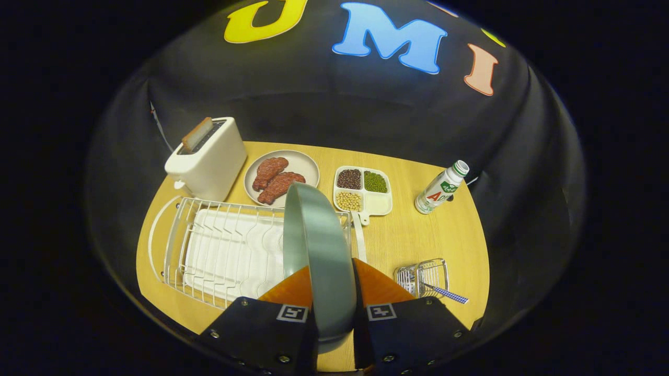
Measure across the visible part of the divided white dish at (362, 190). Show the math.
Physical span: about 15.9 cm
Edge pixels: (333, 192), (392, 199)
Span in the image = sqrt((392 - 333)^2 + (199 - 192)^2) = 59 px
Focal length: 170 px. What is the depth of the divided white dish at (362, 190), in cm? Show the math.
Depth = focal length * physical span / span in the image = 170 * 15.9 / 59 = 45.8 cm
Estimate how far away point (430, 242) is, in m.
0.394
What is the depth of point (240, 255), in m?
0.293
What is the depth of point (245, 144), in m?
0.513
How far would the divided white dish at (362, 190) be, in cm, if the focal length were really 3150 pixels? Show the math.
Depth = focal length * physical span / span in the image = 3150 * 15.9 / 59 = 848.9 cm
